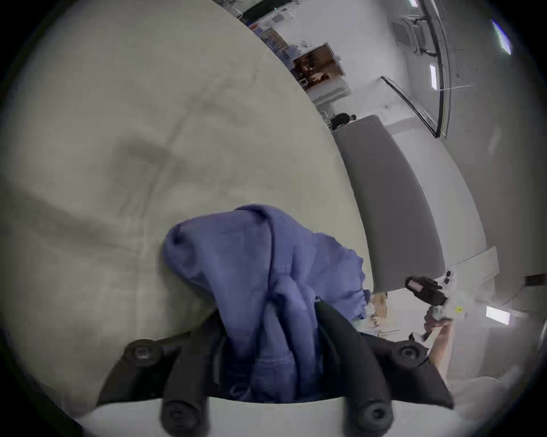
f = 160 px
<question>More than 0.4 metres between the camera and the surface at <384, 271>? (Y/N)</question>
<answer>Y.</answer>
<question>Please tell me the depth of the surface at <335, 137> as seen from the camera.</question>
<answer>Approx. 1.337 metres.</answer>
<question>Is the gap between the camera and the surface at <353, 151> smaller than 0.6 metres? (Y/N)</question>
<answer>N.</answer>
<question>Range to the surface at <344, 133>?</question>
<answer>Approx. 1.283 metres.</answer>
